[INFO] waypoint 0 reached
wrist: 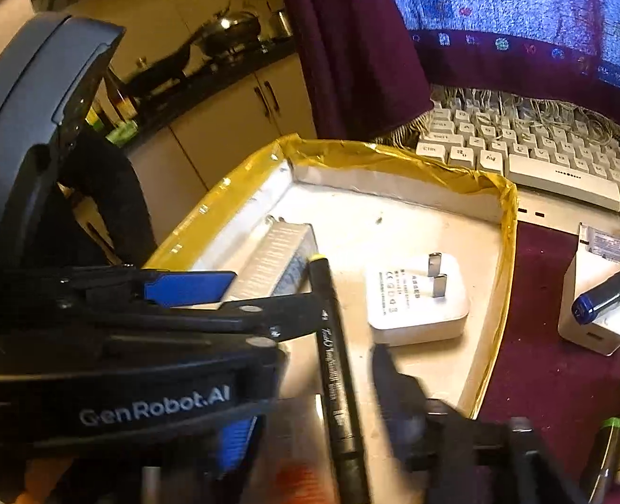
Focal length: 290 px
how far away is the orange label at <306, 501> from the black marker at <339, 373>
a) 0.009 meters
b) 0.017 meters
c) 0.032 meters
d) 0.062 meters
d
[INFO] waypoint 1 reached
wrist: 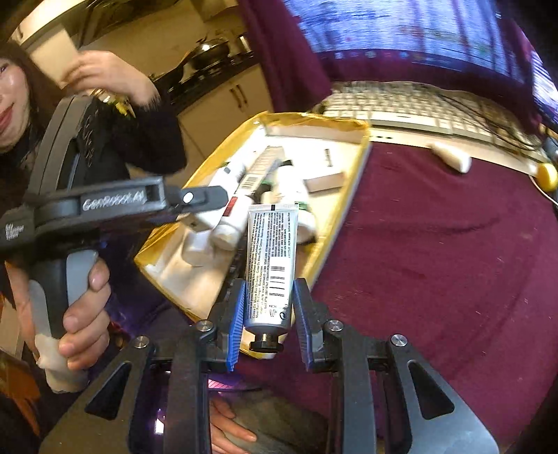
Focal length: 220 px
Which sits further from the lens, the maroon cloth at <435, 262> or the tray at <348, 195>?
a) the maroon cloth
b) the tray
b
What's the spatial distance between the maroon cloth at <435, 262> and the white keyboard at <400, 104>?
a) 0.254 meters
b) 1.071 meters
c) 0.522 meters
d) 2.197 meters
a
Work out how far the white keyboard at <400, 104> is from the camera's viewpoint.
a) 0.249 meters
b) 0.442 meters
a
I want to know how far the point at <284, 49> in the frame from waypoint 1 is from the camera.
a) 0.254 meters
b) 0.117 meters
a
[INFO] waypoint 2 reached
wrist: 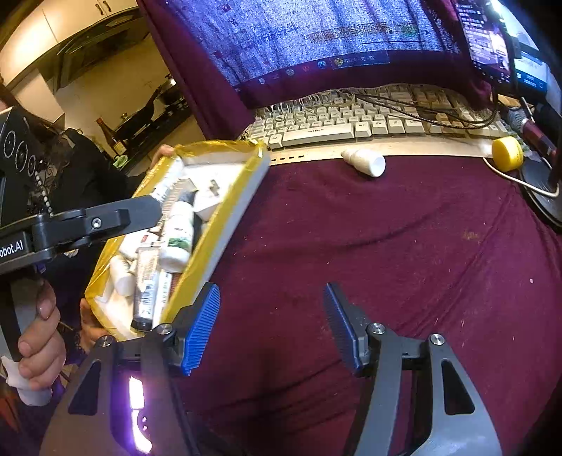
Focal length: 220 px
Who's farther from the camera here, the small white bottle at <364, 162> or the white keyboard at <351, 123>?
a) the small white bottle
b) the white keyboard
b
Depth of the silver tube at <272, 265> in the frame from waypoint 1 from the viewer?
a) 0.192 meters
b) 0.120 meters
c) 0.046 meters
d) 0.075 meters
b
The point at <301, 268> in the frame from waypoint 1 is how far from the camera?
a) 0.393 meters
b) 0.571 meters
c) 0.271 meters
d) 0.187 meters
d
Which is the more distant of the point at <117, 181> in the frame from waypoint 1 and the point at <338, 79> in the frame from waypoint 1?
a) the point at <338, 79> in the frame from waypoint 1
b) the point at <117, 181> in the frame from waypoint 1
a
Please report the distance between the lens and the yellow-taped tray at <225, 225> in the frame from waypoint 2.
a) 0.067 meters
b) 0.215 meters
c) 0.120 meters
b
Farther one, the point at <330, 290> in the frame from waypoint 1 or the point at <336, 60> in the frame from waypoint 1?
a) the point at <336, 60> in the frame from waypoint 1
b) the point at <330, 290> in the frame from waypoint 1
a
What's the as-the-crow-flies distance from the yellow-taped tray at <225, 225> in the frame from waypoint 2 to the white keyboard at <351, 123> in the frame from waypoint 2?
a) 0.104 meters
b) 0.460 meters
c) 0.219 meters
c
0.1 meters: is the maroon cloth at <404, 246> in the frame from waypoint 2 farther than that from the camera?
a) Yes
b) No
a
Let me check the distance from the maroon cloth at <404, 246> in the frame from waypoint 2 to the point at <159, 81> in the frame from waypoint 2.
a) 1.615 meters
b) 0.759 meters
a
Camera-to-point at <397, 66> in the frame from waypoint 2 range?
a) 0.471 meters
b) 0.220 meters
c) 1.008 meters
b
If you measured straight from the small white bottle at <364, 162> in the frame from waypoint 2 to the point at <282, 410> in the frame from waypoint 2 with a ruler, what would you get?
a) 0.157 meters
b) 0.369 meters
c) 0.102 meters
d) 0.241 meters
d
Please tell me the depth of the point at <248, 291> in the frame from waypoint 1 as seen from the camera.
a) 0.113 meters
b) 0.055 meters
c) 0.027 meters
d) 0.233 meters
a
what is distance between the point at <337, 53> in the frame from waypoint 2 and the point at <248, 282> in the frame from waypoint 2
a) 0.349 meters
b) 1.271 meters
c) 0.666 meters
a
